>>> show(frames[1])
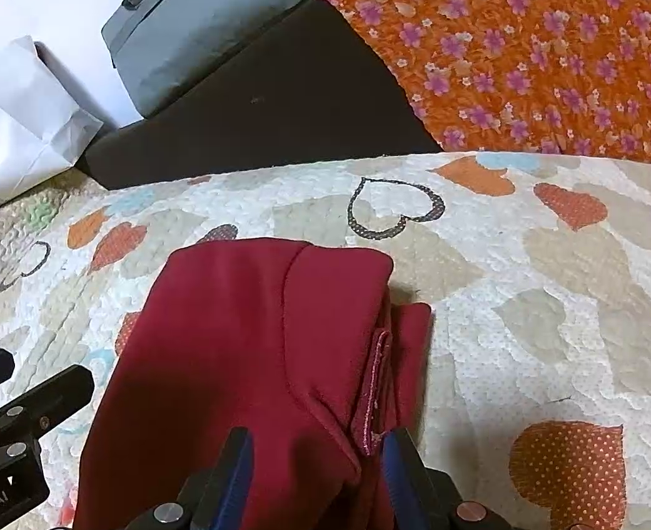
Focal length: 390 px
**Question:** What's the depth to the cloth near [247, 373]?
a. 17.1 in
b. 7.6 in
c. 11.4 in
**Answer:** b. 7.6 in

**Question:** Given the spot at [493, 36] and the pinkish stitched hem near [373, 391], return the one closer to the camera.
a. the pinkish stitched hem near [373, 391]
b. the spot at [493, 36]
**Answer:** a. the pinkish stitched hem near [373, 391]

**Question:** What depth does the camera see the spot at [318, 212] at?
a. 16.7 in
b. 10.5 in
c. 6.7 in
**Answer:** a. 16.7 in

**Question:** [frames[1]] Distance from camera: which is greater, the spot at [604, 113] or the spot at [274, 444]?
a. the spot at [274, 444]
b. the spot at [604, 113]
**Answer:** b. the spot at [604, 113]

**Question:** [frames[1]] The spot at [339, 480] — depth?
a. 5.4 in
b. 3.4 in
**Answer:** a. 5.4 in

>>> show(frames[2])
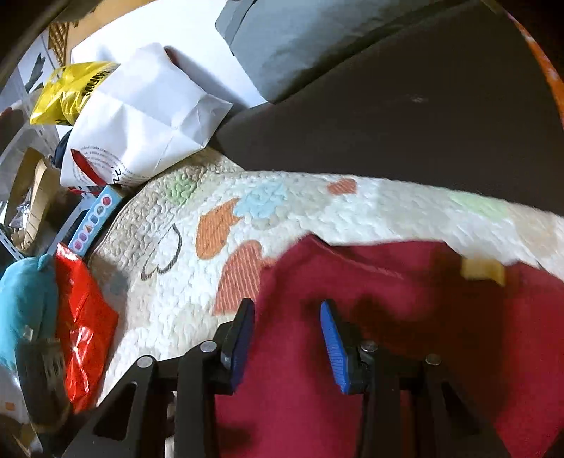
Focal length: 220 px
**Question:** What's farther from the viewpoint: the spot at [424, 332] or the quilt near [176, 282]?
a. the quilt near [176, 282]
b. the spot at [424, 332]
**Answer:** a. the quilt near [176, 282]

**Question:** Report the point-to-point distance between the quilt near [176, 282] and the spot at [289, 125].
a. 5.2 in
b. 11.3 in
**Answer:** b. 11.3 in

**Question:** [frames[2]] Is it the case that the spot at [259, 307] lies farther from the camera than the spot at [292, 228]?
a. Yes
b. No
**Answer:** b. No

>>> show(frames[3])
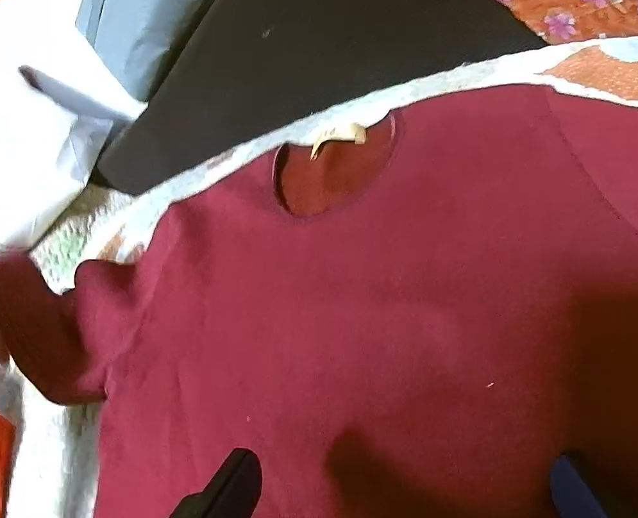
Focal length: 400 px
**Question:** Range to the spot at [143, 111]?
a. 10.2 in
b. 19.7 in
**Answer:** b. 19.7 in

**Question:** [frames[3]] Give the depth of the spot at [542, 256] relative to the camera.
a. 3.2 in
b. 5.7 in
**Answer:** b. 5.7 in

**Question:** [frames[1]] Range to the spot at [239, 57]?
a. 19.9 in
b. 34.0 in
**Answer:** a. 19.9 in

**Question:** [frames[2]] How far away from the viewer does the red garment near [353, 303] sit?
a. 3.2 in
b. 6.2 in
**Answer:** b. 6.2 in

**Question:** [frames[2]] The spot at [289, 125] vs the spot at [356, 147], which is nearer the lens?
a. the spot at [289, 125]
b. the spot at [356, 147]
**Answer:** b. the spot at [356, 147]

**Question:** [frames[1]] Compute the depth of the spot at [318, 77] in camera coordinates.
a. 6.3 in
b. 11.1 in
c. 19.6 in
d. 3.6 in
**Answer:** c. 19.6 in

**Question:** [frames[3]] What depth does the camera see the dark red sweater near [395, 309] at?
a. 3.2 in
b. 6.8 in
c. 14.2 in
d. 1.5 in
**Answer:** b. 6.8 in

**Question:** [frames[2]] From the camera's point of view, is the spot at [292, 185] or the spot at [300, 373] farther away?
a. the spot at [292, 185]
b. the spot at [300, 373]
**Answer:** a. the spot at [292, 185]

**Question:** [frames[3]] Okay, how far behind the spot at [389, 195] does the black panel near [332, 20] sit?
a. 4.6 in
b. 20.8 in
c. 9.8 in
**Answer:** a. 4.6 in

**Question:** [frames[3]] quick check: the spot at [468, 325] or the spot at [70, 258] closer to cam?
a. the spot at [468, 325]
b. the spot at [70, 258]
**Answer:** a. the spot at [468, 325]

